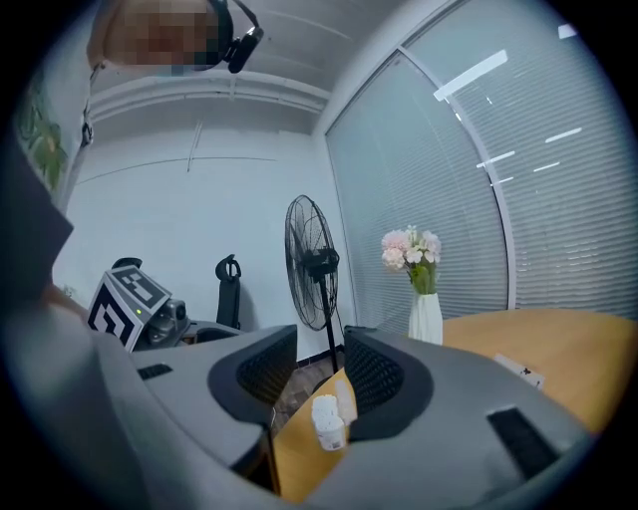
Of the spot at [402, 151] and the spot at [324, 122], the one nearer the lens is the spot at [402, 151].
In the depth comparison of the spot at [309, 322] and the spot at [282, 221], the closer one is the spot at [309, 322].
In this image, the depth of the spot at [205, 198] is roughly 110.2 cm.
